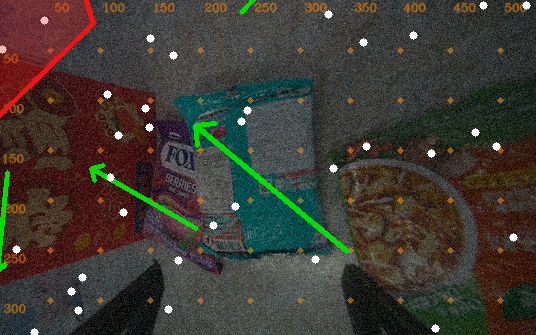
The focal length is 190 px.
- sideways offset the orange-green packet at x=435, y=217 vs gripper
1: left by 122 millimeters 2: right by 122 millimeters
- 2
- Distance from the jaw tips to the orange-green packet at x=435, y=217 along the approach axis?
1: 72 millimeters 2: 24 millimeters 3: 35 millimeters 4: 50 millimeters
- 3
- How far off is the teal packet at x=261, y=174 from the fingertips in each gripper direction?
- Right by 8 millimeters; up by 9 millimeters; forward by 83 millimeters
